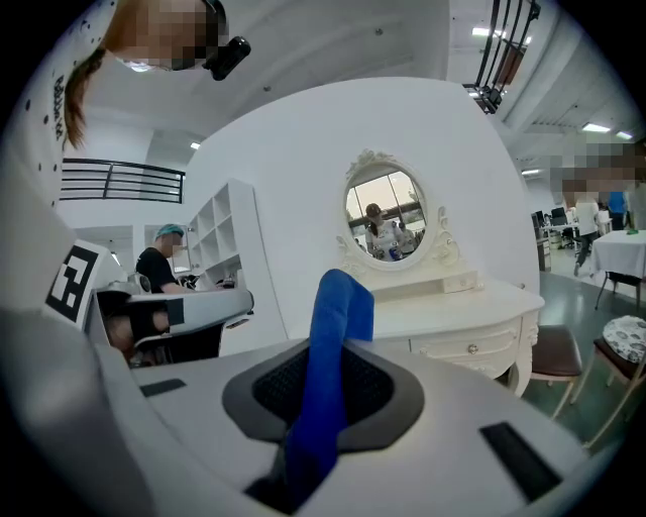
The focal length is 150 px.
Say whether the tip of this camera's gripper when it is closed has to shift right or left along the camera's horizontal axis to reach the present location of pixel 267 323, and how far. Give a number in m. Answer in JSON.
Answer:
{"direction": "left", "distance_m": 0.457}

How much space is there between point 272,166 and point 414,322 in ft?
4.804

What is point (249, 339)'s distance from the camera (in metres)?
0.955

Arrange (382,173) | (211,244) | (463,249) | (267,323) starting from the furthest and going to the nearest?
1. (211,244)
2. (267,323)
3. (382,173)
4. (463,249)

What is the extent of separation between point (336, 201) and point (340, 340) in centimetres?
93.6

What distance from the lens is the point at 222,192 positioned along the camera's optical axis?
3.714ft

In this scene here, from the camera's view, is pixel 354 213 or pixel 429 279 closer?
pixel 429 279

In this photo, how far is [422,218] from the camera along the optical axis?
73.5 centimetres

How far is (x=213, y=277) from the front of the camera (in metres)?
1.374

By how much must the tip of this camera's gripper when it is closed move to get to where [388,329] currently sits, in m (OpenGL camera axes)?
(0.220, -0.180, -0.373)

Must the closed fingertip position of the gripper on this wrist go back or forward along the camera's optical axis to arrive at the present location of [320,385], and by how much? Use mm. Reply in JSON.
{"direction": "back", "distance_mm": 27}

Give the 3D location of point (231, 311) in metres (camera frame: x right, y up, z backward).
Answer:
(-0.080, -0.042, -0.114)

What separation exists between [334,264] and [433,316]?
2.085ft

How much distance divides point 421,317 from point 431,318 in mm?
41

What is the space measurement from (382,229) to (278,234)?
0.782 meters

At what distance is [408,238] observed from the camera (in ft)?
2.572

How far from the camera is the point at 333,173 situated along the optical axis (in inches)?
35.76

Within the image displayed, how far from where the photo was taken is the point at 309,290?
3.595 feet

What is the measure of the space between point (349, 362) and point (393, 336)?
45.5cm

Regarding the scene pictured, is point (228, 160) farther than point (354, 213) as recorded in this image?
Yes

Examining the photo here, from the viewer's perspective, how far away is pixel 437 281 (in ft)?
2.067

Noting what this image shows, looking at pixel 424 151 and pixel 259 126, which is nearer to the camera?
pixel 424 151

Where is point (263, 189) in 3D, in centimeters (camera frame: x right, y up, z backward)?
(-54.5, 63.9, -121.1)

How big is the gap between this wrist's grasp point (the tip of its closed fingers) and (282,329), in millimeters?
1302

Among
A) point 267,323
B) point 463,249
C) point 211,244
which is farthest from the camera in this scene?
point 211,244

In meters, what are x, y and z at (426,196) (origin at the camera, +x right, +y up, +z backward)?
(0.530, 0.347, -0.685)

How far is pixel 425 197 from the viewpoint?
0.687 meters
